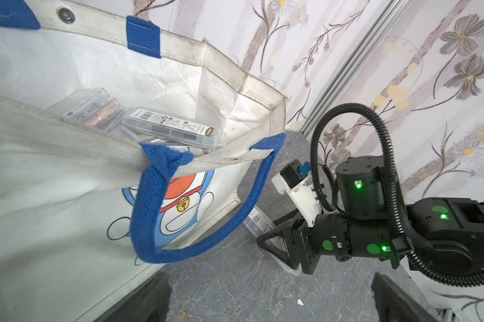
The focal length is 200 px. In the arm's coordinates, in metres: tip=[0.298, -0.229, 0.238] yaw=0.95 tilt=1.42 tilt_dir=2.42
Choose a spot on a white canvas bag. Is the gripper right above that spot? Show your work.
White canvas bag: at (55, 192)
Spot straight below the gripper: below the image
Gap right in the image ≈ -0.116 m
Gap up in the image ≈ 0.040 m
Image right, in the arm's axes = (cos(yaw), sin(yaw)) = (cos(0.95), sin(0.95)) = (0.582, 0.813)
Image up, in the arm's axes = (-sin(yaw), cos(yaw)) = (-0.813, 0.582)
Move = gap right × image right + gap up × image up = -0.116 × (0.582, 0.813) + 0.040 × (-0.813, 0.582) = (-0.100, -0.071) m
New position = tip + move = (0.298, -0.229) + (-0.100, -0.071) = (0.198, -0.300) m
Distance to move = √((-0.100)² + (-0.071)²) = 0.123 m
Lined up (within 0.02 m)? 0.123 ≥ 0.02, so no
